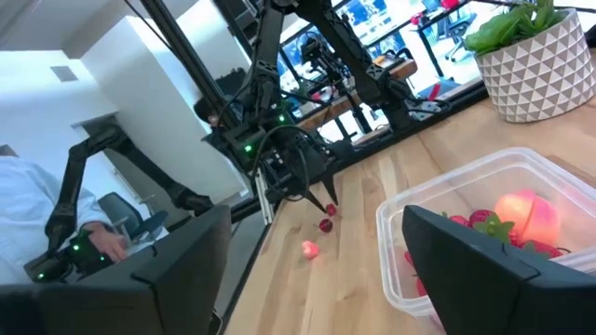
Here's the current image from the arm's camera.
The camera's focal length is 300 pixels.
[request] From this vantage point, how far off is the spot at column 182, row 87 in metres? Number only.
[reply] 3.869
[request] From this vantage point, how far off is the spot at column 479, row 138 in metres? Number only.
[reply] 0.520
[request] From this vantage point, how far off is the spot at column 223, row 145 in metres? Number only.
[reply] 0.518
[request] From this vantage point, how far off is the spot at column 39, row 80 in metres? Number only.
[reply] 3.432
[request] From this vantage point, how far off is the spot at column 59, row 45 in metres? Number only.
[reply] 3.769
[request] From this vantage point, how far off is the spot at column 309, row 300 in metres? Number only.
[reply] 0.404
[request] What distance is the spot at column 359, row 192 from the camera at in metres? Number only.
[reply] 0.599
